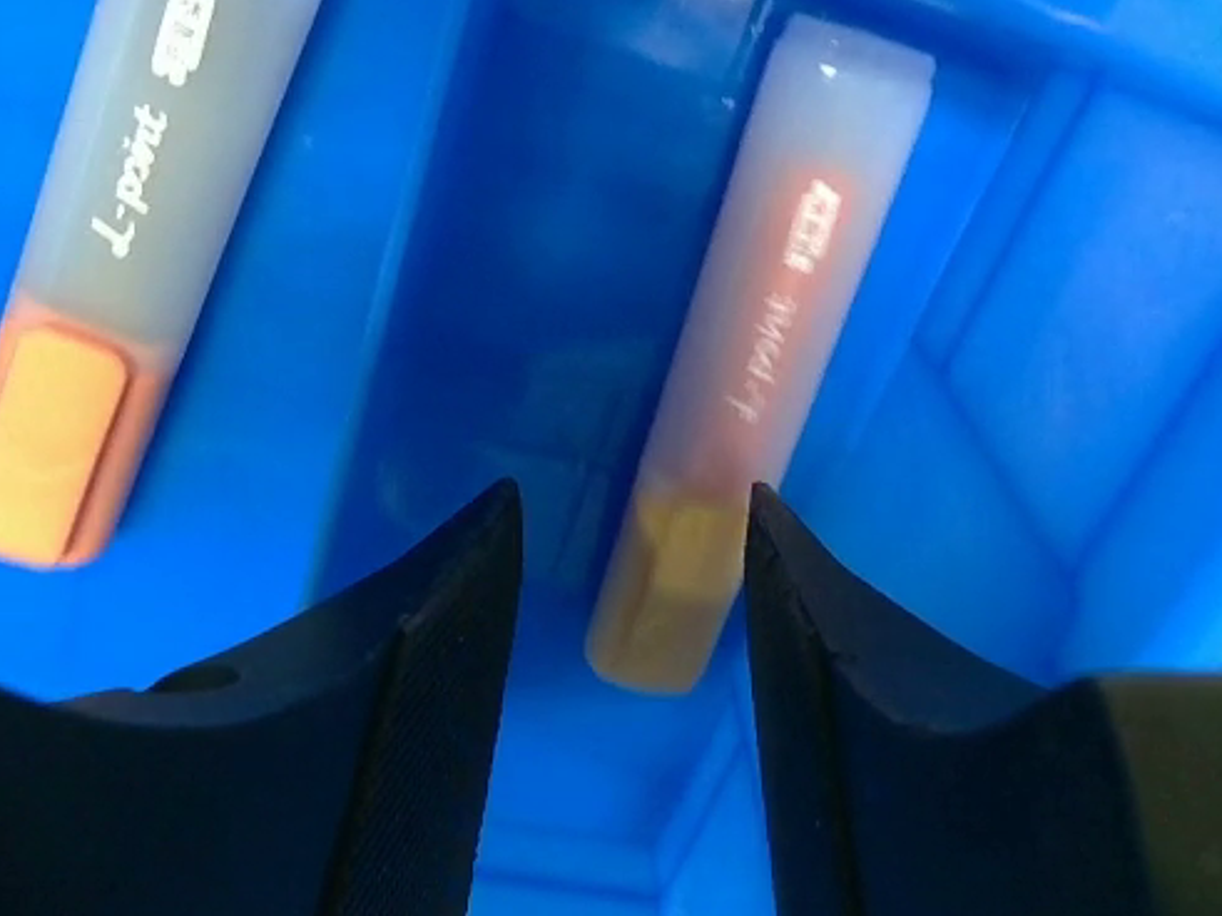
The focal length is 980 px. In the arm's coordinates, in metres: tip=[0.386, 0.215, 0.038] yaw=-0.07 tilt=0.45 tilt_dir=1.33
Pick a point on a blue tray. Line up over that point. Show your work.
Blue tray: pixel (436, 235)
Going straight down, the gripper lands at: (630, 500)
Error right in the picture ≈ -0.028 m
Error up in the picture ≈ 0.038 m
Picture right, in the arm's axes = (cos(yaw), sin(yaw)) = (cos(-0.07), sin(-0.07)) = (0.998, -0.070)
Picture up, in the arm's axes = (-sin(yaw), cos(yaw)) = (0.070, 0.998)
Move = error right × picture right + error up × picture up = -0.028 × (0.998, -0.070) + 0.038 × (0.070, 0.998) = (-0.025, 0.040) m
New position = tip + move = (0.386, 0.215) + (-0.025, 0.040) = (0.361, 0.255) m
Distance to move = √((-0.025)² + 0.040²) = 0.047 m
Lined up to begin with (within 0.02 m)? 0.047 ≥ 0.02, so no
